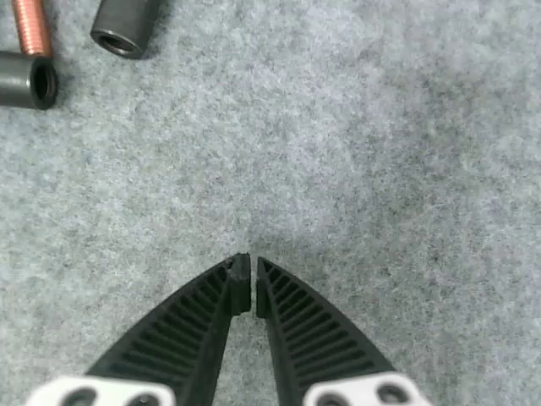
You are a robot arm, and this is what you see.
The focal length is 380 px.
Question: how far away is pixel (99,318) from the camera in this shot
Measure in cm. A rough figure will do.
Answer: 13 centimeters

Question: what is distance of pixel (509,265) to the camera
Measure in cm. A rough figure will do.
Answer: 15 centimeters

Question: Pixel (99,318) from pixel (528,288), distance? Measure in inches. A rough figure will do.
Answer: 6 inches

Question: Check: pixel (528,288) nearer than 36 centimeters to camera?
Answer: Yes

